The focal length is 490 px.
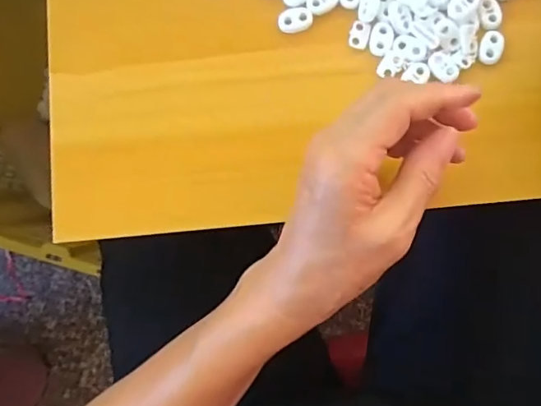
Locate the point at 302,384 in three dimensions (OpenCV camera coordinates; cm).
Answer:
(3.4, 17.4, 49.1)

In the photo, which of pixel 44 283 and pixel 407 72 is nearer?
pixel 407 72

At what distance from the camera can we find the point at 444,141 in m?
0.241

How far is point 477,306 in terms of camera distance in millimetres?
364

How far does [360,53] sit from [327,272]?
0.156 m

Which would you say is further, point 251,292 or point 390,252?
point 251,292

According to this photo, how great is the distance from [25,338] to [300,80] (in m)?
0.777

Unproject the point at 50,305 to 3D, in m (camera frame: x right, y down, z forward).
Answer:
(-0.361, 0.168, 0.902)

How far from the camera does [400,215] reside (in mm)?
233

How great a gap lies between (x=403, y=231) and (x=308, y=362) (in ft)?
0.988

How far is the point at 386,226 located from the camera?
0.762 ft

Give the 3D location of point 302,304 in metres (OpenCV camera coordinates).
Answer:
(0.017, 0.051, 0.252)

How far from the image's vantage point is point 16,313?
2.976 ft

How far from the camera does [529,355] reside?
0.356 meters

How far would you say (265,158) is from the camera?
1.088ft

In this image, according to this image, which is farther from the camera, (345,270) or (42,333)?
(42,333)

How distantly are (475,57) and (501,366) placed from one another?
22.6cm

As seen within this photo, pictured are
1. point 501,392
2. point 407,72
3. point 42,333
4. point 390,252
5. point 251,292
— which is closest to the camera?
point 390,252

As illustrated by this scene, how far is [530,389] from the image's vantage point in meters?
0.352

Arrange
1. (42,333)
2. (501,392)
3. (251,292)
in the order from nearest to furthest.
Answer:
(251,292) < (501,392) < (42,333)

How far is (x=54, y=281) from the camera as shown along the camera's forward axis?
90.2 centimetres

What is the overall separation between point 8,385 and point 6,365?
0.102 feet

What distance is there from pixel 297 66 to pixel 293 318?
0.164 m
